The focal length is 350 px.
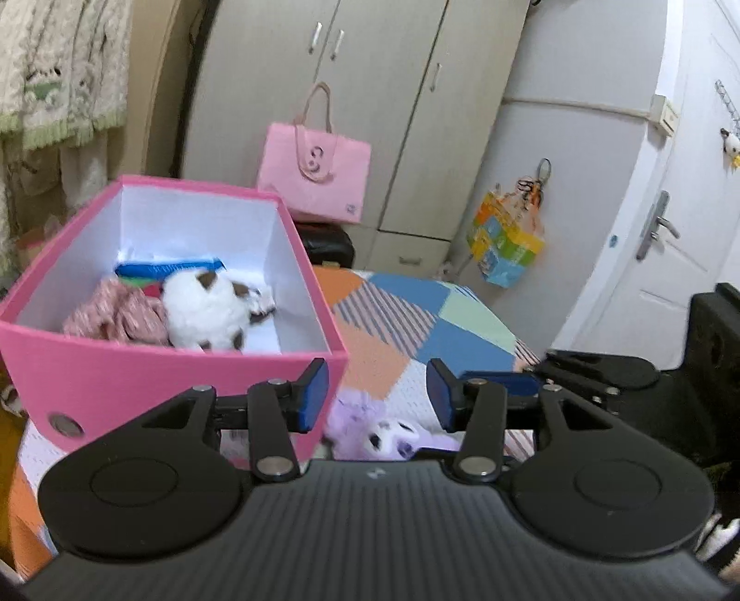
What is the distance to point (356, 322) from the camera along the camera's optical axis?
16.05 inches

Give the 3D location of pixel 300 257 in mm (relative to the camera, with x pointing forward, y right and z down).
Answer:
(278, -60, -23)

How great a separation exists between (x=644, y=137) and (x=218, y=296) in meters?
0.958

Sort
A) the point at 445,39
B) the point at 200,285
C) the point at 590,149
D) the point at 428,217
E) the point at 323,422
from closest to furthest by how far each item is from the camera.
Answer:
the point at 323,422, the point at 200,285, the point at 590,149, the point at 445,39, the point at 428,217

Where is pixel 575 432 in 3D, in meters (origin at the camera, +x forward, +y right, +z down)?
(0.064, 0.046, 0.034)

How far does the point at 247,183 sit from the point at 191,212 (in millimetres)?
691

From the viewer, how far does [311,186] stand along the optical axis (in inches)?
36.98

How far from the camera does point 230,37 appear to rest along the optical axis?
73.9 cm

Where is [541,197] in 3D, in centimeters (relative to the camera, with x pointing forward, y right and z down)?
(96.0, 52.2, -27.5)

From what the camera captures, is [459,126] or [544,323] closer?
[544,323]

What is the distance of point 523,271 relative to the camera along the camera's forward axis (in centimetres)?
100.7

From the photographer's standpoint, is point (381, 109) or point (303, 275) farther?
point (381, 109)

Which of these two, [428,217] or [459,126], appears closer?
[459,126]

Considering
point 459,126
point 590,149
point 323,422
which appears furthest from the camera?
point 459,126

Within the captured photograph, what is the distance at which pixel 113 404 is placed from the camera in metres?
0.135

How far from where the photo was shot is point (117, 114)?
69.7cm

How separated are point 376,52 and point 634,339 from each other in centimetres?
130.6

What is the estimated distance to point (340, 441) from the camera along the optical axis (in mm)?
224

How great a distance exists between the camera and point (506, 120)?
3.796 ft

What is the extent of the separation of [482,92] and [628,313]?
92.5 centimetres

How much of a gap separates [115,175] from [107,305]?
109.7 centimetres

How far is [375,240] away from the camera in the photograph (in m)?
1.260

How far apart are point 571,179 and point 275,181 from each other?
0.849 meters
